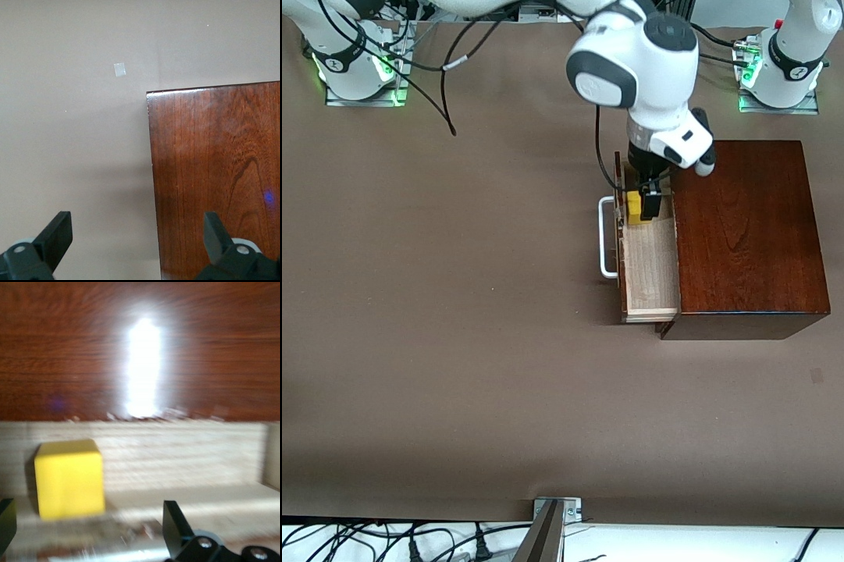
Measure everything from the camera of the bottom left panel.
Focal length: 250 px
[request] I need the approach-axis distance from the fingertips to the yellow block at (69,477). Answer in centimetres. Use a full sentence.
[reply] Depth-wise, along the approach, the yellow block at (69,477) lies in front of the fingers by 2.6 centimetres.
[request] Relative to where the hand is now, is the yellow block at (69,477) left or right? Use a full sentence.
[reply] In this image, the yellow block at (69,477) sits on the gripper's left.
